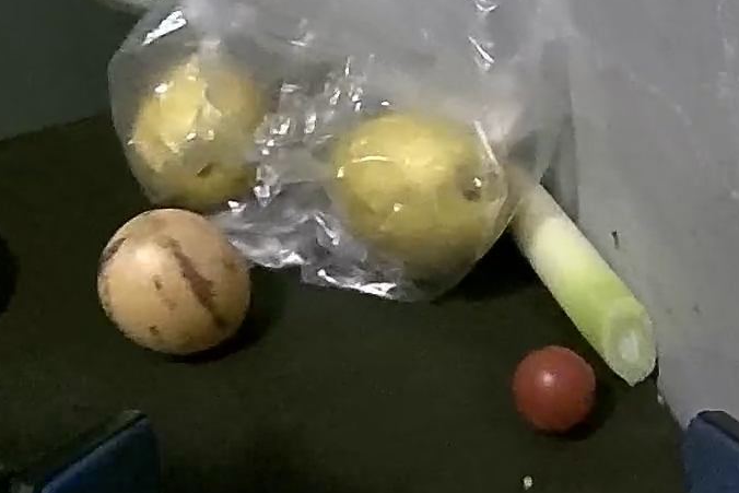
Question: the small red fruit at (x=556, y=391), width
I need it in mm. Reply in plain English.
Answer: The real-world width of the small red fruit at (x=556, y=391) is close to 24 mm.

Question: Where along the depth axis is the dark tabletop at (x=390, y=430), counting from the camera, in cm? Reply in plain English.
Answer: The dark tabletop at (x=390, y=430) lies at roughly 23.8 cm from the camera.

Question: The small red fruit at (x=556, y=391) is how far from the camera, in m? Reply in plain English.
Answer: From the lens, the small red fruit at (x=556, y=391) is about 0.218 m away.

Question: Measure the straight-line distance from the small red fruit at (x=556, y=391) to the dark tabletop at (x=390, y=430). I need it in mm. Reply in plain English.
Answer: A string stretched from the small red fruit at (x=556, y=391) to the dark tabletop at (x=390, y=430) would measure 53 mm.

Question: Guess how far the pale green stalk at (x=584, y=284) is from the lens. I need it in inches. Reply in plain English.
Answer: Along the camera's viewing axis, the pale green stalk at (x=584, y=284) is 9.9 in out.

